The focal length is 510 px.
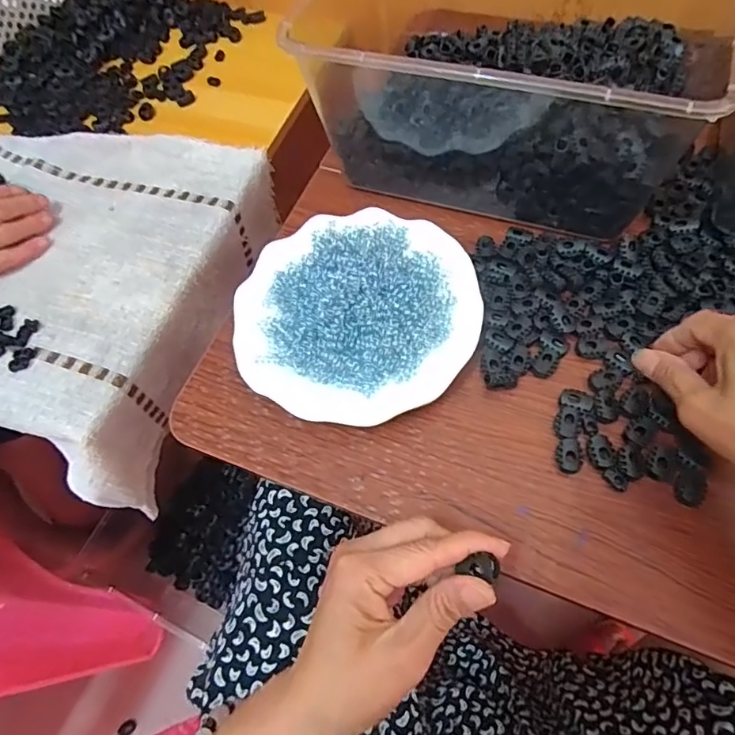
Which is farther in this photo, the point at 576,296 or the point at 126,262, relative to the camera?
the point at 126,262

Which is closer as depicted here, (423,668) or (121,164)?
(423,668)

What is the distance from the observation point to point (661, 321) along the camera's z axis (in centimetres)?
36.7

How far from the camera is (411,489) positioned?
1.149 ft

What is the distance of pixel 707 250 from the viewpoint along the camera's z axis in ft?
1.269

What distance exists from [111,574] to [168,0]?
814mm

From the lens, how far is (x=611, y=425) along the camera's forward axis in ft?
1.124

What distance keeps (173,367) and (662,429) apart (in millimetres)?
419

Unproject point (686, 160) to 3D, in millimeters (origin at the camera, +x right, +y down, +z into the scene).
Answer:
(280, -182, 429)

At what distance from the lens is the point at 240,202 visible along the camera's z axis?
0.515 metres

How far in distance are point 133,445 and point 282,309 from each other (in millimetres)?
204

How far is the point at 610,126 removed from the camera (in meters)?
0.376

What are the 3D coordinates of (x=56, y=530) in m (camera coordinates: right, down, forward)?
(-0.459, 0.240, 0.772)

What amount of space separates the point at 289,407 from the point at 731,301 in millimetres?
334

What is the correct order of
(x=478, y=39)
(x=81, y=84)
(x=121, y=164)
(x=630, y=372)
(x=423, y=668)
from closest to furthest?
(x=423, y=668) → (x=630, y=372) → (x=478, y=39) → (x=121, y=164) → (x=81, y=84)

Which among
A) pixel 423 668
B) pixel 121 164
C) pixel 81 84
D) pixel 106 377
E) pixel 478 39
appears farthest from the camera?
pixel 81 84

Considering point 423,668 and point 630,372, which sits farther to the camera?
point 630,372

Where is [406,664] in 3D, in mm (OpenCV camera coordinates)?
(19, 143, 250)

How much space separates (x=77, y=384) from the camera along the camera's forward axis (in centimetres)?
43.7

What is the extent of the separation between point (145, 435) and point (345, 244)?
0.271 metres

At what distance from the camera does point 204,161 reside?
1.776ft

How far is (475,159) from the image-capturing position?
385 mm

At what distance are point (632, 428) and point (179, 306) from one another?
0.390 meters
